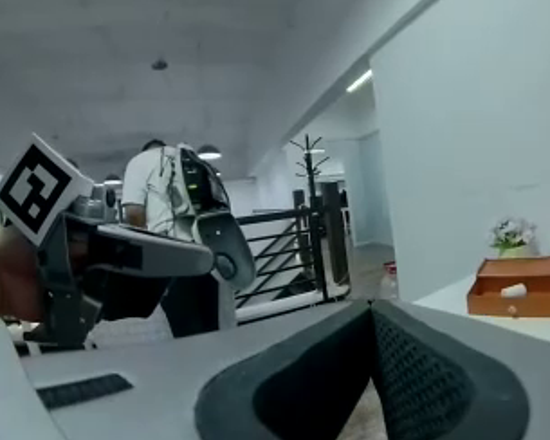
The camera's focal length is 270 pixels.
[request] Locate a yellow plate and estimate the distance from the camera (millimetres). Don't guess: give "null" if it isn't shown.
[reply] null
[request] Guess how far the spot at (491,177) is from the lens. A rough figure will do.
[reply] Approximately 945 millimeters
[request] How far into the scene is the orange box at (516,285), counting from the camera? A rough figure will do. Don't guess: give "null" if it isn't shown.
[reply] Approximately 554 millimeters
